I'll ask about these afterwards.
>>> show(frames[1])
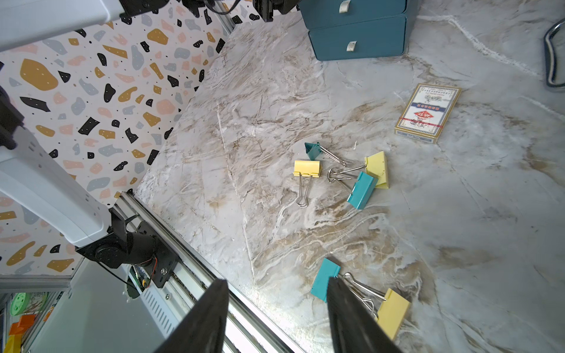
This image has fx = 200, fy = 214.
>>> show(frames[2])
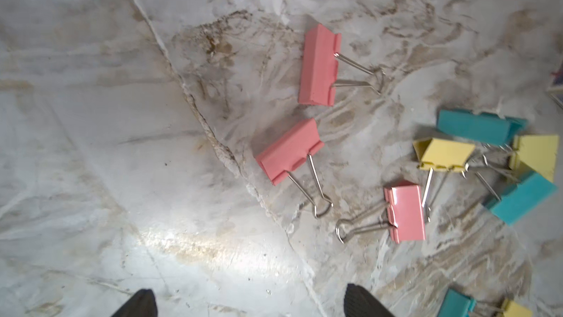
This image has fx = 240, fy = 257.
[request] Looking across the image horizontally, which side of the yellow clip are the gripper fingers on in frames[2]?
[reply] Left
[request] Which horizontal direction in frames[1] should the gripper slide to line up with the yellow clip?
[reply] Right
